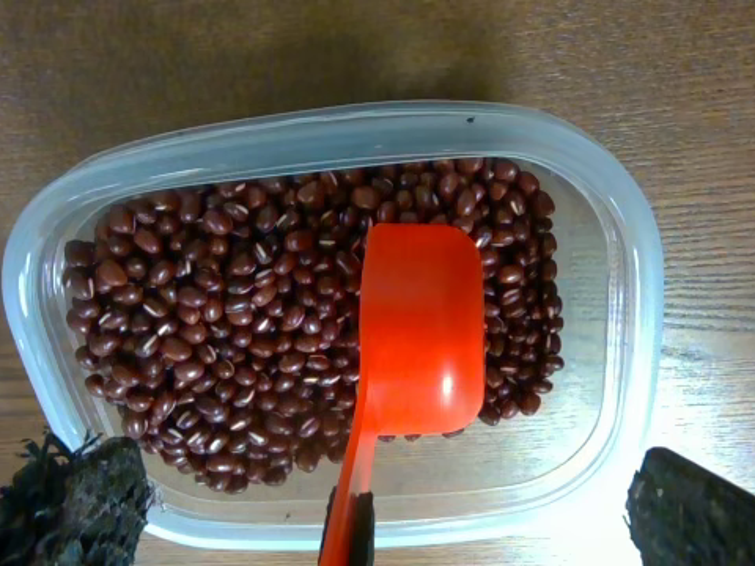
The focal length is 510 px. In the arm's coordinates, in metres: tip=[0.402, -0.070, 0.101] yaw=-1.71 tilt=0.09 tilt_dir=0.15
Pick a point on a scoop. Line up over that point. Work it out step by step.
Scoop: at (422, 275)
Going straight down, the gripper lands at: (398, 384)
Gap right in the image: about 0.005 m
Gap up in the image: about 0.024 m
Image right, in the arm's axes = (cos(yaw), sin(yaw)) = (cos(-1.71), sin(-1.71)) = (-0.139, -0.990)
Image up, in the arm's axes = (-sin(yaw), cos(yaw)) = (0.990, -0.139)
Move = gap right * image right + gap up * image up = 0.005 * (-0.139, -0.990) + 0.024 * (0.990, -0.139) = (0.023, -0.008) m
Goal = tip + move = (0.402, -0.070) + (0.023, -0.008) = (0.425, -0.078) m
Length of the move = sqrt(0.023^2 + (-0.008)^2) = 0.024 m
Lined up already (within 0.02 m)? 0.024 >= 0.02, so no
